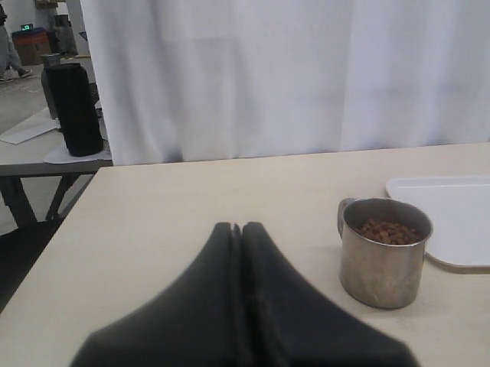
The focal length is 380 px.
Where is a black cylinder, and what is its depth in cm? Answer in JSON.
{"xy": [76, 107], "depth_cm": 74.4}
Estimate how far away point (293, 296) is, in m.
0.075
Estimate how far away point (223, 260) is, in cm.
8.9
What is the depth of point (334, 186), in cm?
58.7
